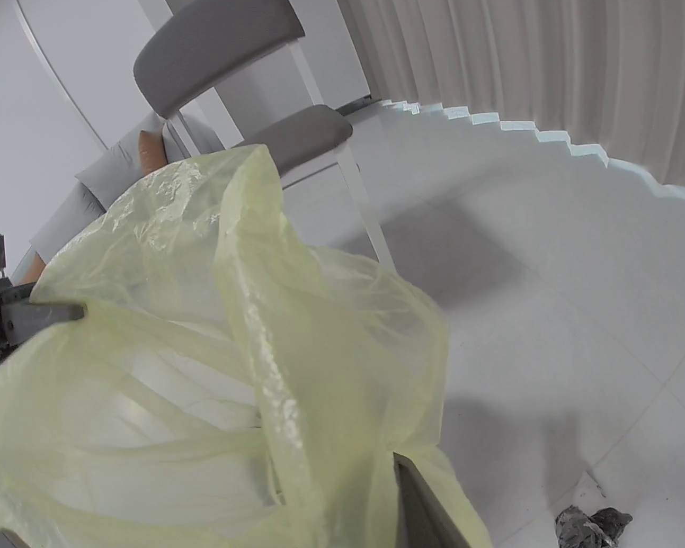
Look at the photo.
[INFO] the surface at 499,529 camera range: 273 millimeters
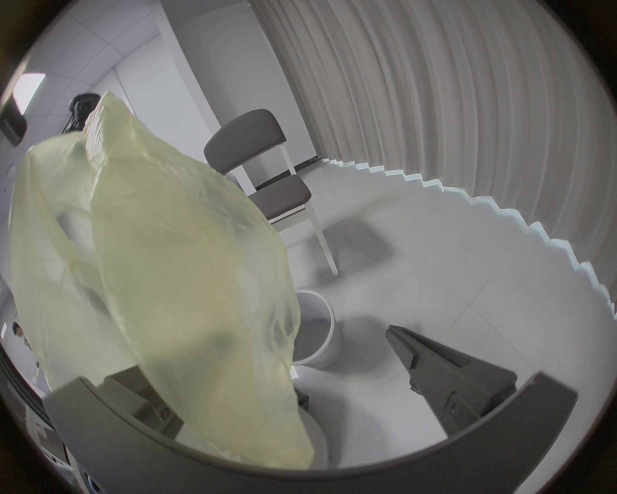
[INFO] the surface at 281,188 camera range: 679 millimeters
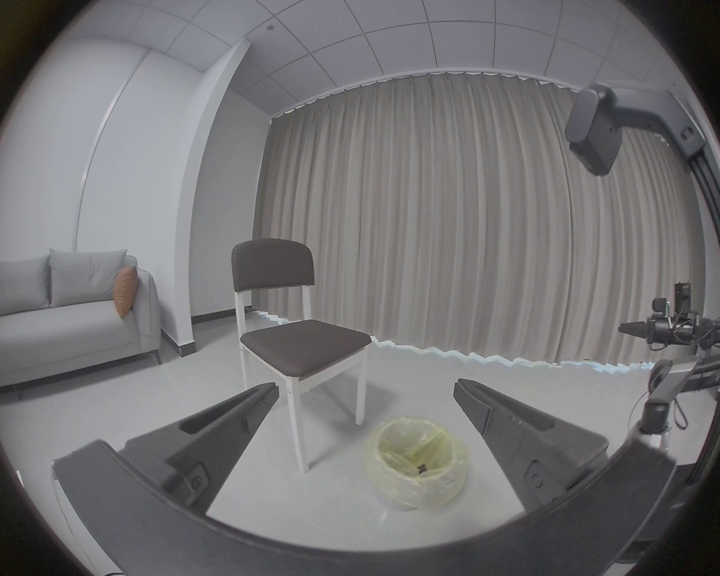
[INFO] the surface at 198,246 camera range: 1703 millimeters
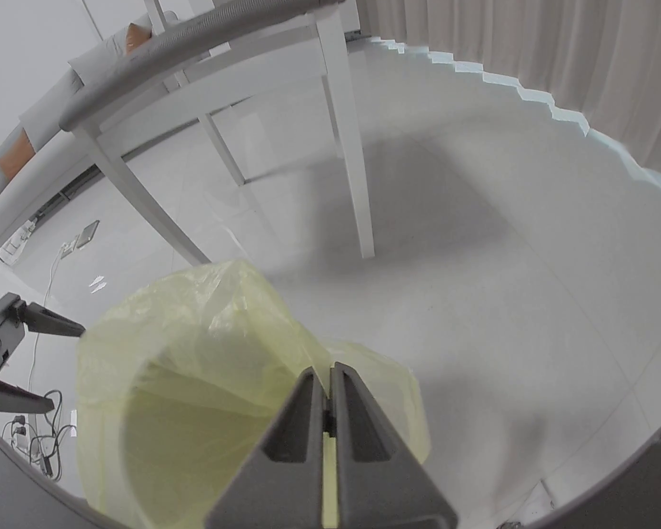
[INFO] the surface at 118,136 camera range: 224 millimeters
